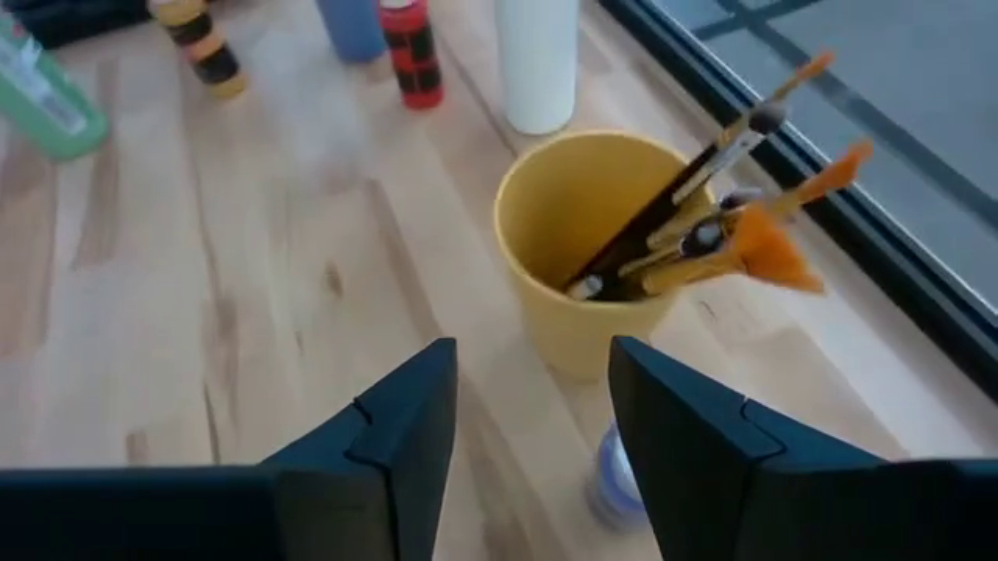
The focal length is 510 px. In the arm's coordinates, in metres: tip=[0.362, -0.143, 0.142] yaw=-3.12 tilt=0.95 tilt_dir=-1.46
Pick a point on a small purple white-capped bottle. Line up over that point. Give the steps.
Small purple white-capped bottle: at (613, 477)
Going straight down, the gripper lands at: (560, 497)
Offset right in the image ≈ 0.018 m
Offset up in the image ≈ -0.008 m (measured in the arm's xy plane; from this camera angle, the point appears above the landing spot)
Image right, in the arm's axes = (cos(yaw), sin(yaw)) = (cos(-3.12), sin(-3.12)) = (-1.000, -0.022)
Image up, in the arm's axes = (-sin(yaw), cos(yaw)) = (0.022, -1.000)
Move = offset right × image right + offset up × image up = 0.018 × (-1.000, -0.022) + (-0.008) × (0.022, -1.000) = (-0.018, 0.008) m
New position = tip + move = (0.362, -0.143) + (-0.018, 0.008) = (0.344, -0.135) m
Length of the move = √((-0.018)² + 0.008²) = 0.01970 m
Lined up before moving (within 0.02 m)? 0.01970 < 0.02, so yes
